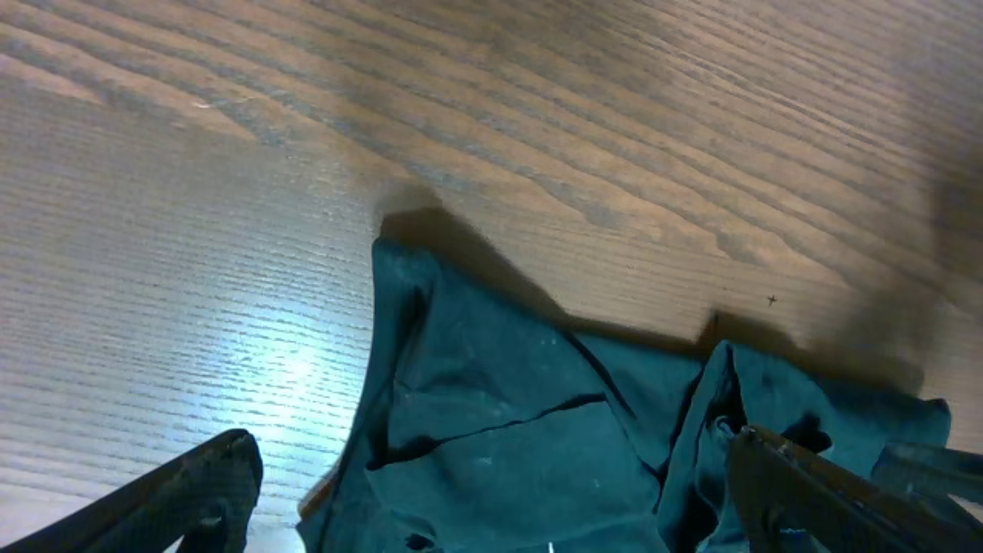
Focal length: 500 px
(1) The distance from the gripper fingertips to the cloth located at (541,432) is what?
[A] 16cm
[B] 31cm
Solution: [A] 16cm
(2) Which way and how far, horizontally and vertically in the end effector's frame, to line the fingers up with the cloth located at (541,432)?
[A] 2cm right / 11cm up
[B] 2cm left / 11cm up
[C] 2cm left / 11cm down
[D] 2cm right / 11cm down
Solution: [D] 2cm right / 11cm down
